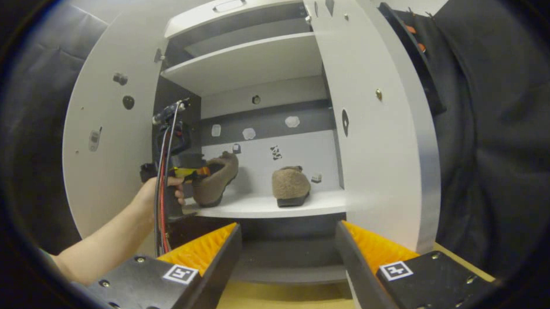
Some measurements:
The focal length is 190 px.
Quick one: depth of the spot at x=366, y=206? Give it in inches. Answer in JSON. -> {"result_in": 7.5}
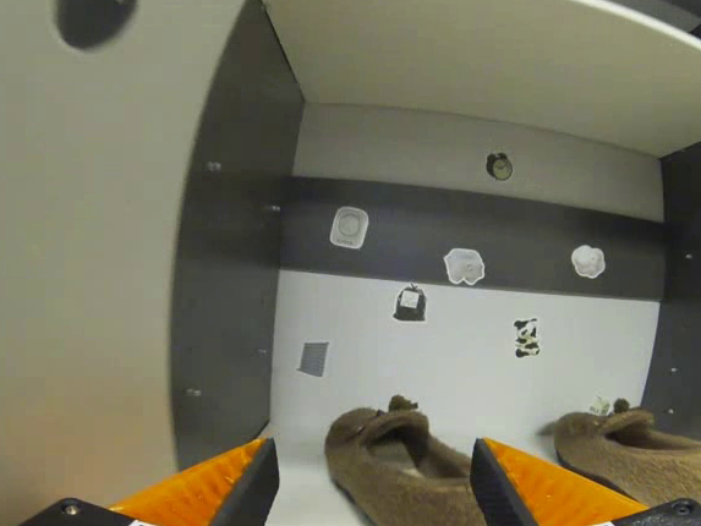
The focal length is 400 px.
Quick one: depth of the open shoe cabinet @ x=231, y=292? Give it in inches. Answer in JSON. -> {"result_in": 11.0}
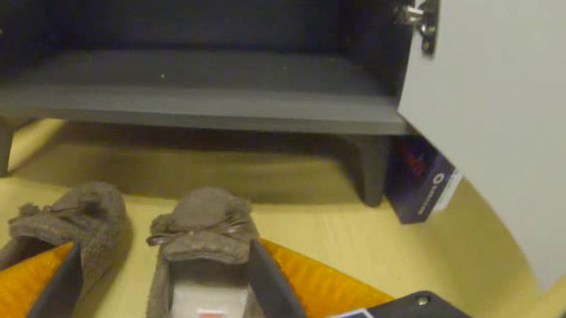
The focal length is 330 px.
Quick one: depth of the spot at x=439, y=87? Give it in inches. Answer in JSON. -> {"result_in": 9.9}
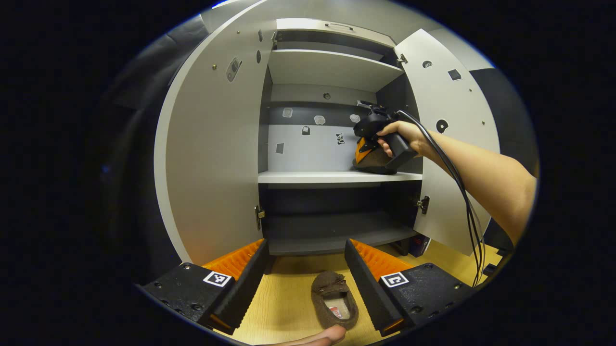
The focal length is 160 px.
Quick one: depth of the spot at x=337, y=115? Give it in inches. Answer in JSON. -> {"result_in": 22.4}
